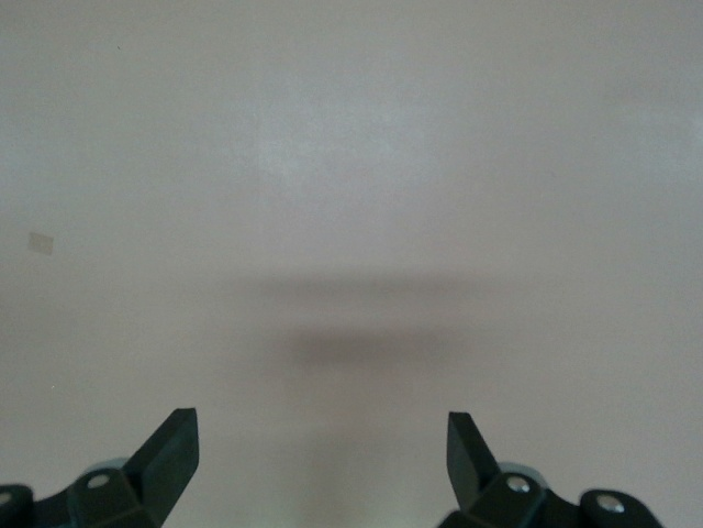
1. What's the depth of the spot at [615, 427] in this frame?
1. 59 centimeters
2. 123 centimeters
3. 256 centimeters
1. 59 centimeters
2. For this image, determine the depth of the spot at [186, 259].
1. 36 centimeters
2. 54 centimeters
2. 54 centimeters
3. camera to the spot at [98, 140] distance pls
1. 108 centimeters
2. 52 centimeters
2. 52 centimeters
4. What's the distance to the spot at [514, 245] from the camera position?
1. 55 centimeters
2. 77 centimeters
1. 55 centimeters
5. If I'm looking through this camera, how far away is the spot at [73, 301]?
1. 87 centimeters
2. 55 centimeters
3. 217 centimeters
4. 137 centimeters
2. 55 centimeters
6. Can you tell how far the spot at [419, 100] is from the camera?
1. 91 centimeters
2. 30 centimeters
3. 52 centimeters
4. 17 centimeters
3. 52 centimeters
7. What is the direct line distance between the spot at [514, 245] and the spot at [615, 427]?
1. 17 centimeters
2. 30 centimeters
2. 30 centimeters
